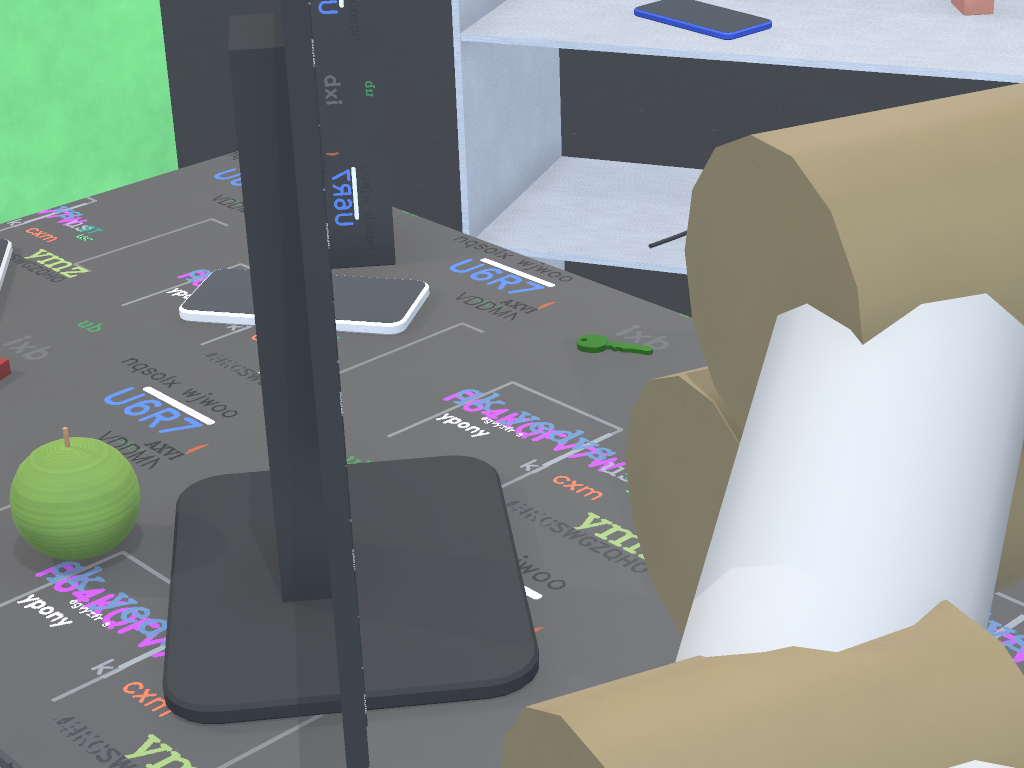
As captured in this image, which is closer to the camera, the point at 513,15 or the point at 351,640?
the point at 351,640

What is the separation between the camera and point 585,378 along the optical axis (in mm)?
1190

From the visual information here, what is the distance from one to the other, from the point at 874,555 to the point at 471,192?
1.82 m

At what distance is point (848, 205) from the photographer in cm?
60.1

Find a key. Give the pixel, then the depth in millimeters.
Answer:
(604, 344), 1223 millimeters

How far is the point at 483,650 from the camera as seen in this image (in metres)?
0.91

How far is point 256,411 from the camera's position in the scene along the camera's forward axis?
116.5 centimetres

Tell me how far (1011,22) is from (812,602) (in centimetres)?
179.3

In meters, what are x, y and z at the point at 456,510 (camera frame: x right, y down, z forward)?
(-0.028, 0.065, 1.032)

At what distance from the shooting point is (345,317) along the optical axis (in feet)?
4.14

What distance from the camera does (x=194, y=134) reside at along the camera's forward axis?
357.7 cm

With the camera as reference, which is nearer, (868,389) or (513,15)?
(868,389)

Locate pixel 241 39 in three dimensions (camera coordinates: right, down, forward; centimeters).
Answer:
(-11.5, -14.6, 85.4)

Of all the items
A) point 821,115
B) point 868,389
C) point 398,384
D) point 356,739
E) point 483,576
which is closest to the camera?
point 868,389

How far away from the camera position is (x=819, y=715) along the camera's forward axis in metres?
0.51

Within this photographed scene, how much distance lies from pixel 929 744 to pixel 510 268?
860 millimetres

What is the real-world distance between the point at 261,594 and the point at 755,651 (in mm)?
464

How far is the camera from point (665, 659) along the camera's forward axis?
92.0 cm
